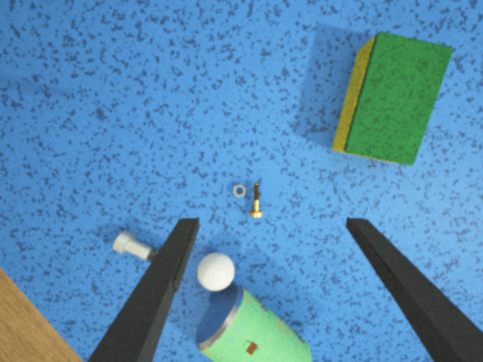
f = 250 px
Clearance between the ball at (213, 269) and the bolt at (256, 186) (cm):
5.1 cm
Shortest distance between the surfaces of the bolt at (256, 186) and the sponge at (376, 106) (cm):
8.5 cm
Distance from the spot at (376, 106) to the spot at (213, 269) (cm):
21.5 cm
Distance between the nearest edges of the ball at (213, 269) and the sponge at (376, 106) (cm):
16.0 cm
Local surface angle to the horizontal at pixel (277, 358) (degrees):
38 degrees
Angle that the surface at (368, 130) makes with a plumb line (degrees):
90 degrees
